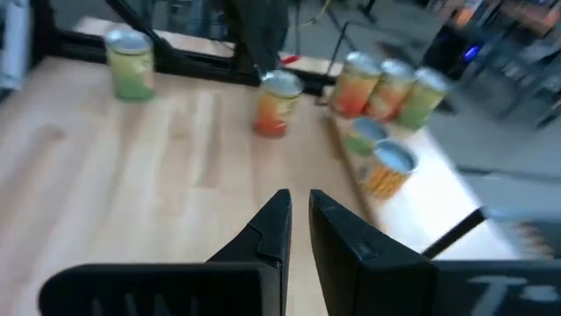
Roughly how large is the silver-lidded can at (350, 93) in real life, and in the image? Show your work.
Actual span ≈ 11.6 cm
Opposite edges: (341, 116), (368, 54)
Apparent span = sqrt((368 - 341)^2 + (116 - 54)^2) = 68 px
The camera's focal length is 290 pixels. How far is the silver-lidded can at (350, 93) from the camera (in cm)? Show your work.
Distance = focal length * actual span / apparent span = 290 * 11.6 / 68 = 49.5 cm
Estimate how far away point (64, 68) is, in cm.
51.4
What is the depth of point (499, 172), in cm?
211.7
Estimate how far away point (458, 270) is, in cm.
3.5
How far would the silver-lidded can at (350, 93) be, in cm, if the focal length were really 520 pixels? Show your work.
Distance = focal length * actual span / apparent span = 520 * 11.6 / 68 = 88.7 cm
